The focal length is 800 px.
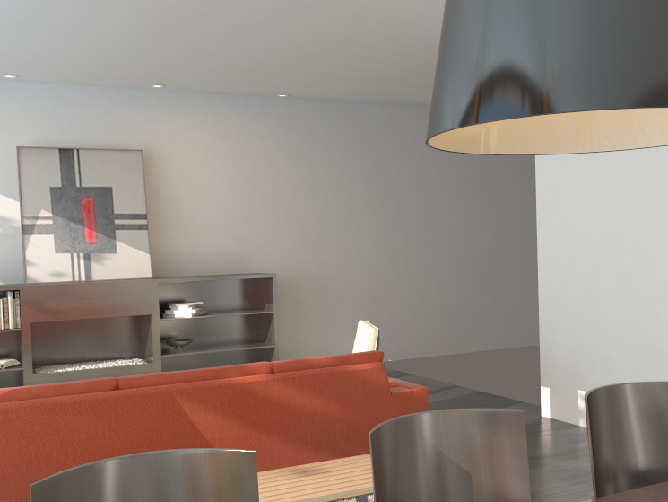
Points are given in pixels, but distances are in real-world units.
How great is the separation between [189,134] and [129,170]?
823 millimetres

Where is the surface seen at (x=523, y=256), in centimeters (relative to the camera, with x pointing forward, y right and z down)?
(1068, 256, 7)

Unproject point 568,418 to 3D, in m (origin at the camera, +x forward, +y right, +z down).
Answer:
(6.11, 1.82, 1.31)

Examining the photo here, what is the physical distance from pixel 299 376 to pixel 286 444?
0.36 m

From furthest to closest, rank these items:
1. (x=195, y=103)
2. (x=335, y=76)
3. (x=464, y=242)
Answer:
(x=464, y=242) → (x=195, y=103) → (x=335, y=76)

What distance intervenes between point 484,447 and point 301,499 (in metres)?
1.43

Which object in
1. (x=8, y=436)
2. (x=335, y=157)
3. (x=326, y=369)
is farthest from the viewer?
(x=335, y=157)

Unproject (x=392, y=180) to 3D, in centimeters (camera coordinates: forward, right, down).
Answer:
(982, 72, -87)

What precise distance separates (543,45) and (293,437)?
3184mm

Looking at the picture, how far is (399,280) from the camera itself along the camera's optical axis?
984cm

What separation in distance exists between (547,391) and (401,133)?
4481mm

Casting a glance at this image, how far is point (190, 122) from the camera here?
8.74 m

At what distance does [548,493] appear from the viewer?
14.5ft

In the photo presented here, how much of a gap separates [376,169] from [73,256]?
3725 mm

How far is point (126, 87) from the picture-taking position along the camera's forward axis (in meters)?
8.39

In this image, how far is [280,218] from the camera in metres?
9.17

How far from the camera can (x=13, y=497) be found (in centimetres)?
349

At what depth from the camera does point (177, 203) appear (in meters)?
8.67

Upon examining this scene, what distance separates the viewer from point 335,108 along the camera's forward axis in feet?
31.1

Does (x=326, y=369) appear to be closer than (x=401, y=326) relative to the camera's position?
Yes

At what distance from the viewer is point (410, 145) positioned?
993 cm

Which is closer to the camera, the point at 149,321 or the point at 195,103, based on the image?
the point at 149,321

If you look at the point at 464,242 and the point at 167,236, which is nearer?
the point at 167,236
